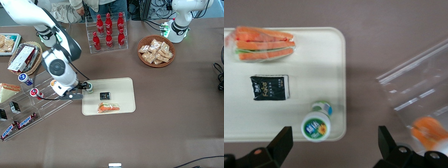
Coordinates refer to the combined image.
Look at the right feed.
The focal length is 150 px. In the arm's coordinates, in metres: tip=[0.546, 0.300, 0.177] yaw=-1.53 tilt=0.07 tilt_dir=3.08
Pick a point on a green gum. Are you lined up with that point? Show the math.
Green gum: at (316, 125)
Where the gripper would land: (342, 84)
Offset right in the picture ≈ -0.048 m
Offset up in the picture ≈ -0.057 m
Picture right, in the arm's axes = (cos(yaw), sin(yaw)) = (cos(-1.53), sin(-1.53)) = (0.041, -0.999)
Picture up, in the arm's axes = (-sin(yaw), cos(yaw)) = (0.999, 0.041)
Move = offset right × picture right + offset up × picture up = -0.048 × (0.041, -0.999) + (-0.057) × (0.999, 0.041) = (-0.059, 0.046) m
Target = tip + move = (0.546, 0.300) + (-0.059, 0.046) = (0.487, 0.346) m
Distance to move = √((-0.059)² + 0.046²) = 0.075 m
Lined up (within 0.02 m)? 0.075 ≥ 0.02, so no
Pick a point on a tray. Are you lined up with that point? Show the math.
Tray: at (317, 58)
Where the gripper would land: (342, 84)
Offset right in the picture ≈ -0.054 m
Offset up in the picture ≈ 0.062 m
Picture right, in the arm's axes = (cos(yaw), sin(yaw)) = (cos(-1.53), sin(-1.53)) = (0.041, -0.999)
Picture up, in the arm's axes = (-sin(yaw), cos(yaw)) = (0.999, 0.041)
Move = offset right × picture right + offset up × picture up = -0.054 × (0.041, -0.999) + 0.062 × (0.999, 0.041) = (0.060, 0.056) m
Target = tip + move = (0.546, 0.300) + (0.060, 0.056) = (0.606, 0.356) m
Distance to move = √(0.060² + 0.056²) = 0.082 m
Lined up (within 0.02 m)? 0.082 ≥ 0.02, so no
